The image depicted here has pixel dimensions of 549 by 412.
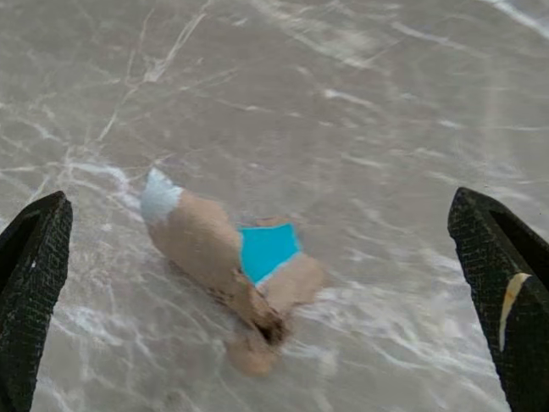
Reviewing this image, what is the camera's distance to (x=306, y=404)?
0.203 m

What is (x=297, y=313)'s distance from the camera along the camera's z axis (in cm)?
22.8

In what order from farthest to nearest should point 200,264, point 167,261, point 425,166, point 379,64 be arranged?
point 379,64
point 425,166
point 167,261
point 200,264

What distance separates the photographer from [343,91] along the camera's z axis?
330 mm

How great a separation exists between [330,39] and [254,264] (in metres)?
0.190

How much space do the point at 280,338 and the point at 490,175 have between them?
0.151 metres

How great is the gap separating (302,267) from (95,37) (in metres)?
0.205

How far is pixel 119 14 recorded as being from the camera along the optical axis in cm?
35.6

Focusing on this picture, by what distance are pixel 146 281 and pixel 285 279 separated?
6.0cm

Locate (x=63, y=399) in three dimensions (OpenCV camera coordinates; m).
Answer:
(-0.078, 0.071, 0.190)

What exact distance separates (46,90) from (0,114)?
1.19 inches

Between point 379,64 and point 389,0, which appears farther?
point 389,0

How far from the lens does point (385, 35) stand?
37.7 centimetres

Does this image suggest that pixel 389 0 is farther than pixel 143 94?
Yes

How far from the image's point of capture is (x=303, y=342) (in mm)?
220

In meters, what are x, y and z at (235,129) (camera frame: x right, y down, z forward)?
(-0.023, -0.041, 0.297)

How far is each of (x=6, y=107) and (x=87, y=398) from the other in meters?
0.174

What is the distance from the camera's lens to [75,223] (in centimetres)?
24.2

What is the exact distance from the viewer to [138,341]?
209 millimetres

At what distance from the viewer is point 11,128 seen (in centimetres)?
27.6

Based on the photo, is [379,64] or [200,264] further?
[379,64]

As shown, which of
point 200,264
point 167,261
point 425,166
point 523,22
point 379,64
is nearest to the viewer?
point 200,264

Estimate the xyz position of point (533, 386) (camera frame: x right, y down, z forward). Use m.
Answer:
(0.039, 0.027, 0.087)
